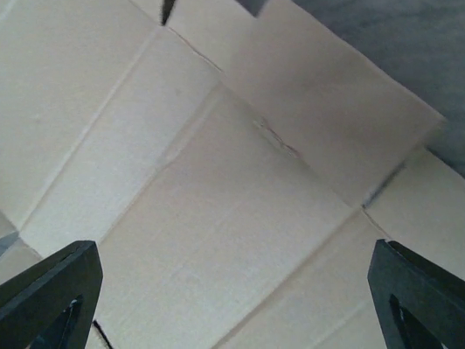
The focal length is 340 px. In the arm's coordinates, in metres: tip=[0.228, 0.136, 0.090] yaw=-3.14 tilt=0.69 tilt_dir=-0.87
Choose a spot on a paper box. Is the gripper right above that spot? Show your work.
Paper box: pixel (232, 152)
Going straight down, the gripper lands at: (312, 221)
Error right in the image ≈ -0.043 m
Error up in the image ≈ 0.033 m
Image right, in the arm's axes = (cos(yaw), sin(yaw)) = (cos(-3.14), sin(-3.14)) = (-1.000, -0.002)
Image up, in the arm's axes = (-sin(yaw), cos(yaw)) = (0.002, -1.000)
Move = error right × image right + error up × image up = -0.043 × (-1.000, -0.002) + 0.033 × (0.002, -1.000) = (0.043, -0.033) m
Goal = tip + move = (0.228, 0.136) + (0.043, -0.033) = (0.271, 0.103) m
Length of the move = √(0.043² + (-0.033)²) = 0.054 m
Lined up (within 0.02 m)? 0.054 ≥ 0.02, so no
